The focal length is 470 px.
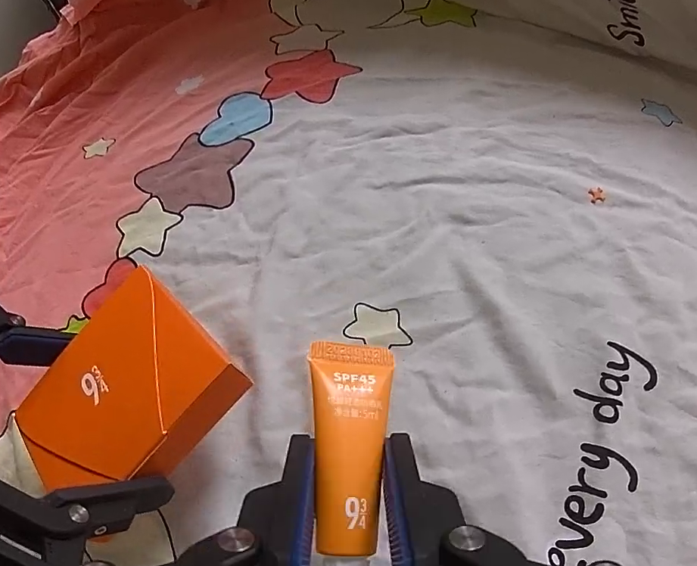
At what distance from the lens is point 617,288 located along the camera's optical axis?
0.223 meters

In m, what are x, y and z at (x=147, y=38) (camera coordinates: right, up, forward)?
(-0.220, 0.278, 0.432)

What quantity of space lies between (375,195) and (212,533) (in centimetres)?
21.0

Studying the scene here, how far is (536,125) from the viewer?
290 mm

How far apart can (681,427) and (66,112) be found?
0.570 m

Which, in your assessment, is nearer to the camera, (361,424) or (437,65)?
(361,424)

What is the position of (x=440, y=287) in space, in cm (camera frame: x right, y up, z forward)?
(4.8, -0.2, 24.0)

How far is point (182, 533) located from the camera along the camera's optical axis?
0.644 feet

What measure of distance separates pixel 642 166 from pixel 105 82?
49.3 cm

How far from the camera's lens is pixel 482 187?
0.886 feet

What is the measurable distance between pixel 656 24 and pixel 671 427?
0.314 meters

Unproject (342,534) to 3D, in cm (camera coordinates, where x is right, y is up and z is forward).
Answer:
(-0.1, -6.0, 10.0)

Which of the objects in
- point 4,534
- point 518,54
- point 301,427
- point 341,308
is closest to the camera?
point 4,534

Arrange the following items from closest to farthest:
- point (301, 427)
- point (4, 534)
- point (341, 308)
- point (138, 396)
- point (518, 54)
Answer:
1. point (4, 534)
2. point (138, 396)
3. point (301, 427)
4. point (341, 308)
5. point (518, 54)

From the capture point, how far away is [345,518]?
10.2cm

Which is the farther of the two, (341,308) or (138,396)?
(341,308)

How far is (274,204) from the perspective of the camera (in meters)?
0.290

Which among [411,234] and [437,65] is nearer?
[411,234]

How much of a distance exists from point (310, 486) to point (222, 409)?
86 millimetres

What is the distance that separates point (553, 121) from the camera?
0.954 ft

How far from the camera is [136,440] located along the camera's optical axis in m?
0.154

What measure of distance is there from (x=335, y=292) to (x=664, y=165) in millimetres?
241

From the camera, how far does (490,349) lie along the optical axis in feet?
0.718
